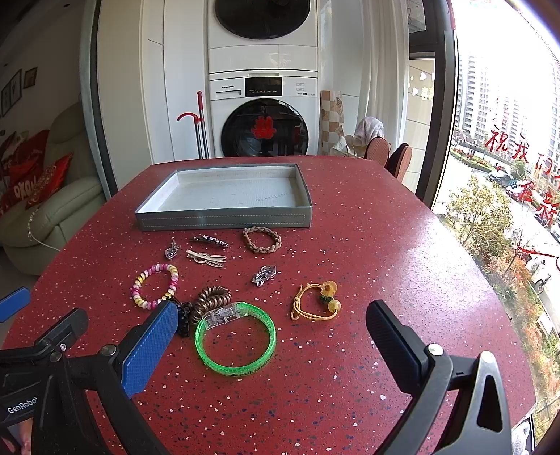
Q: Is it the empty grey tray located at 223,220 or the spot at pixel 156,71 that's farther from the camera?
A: the spot at pixel 156,71
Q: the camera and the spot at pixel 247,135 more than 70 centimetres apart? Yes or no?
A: yes
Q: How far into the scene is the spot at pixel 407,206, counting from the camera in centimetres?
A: about 41.2 centimetres
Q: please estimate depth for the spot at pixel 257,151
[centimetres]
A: about 122.7 centimetres
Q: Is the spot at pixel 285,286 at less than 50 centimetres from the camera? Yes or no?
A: yes
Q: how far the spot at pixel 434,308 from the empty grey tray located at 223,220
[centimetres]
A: about 31.6 centimetres
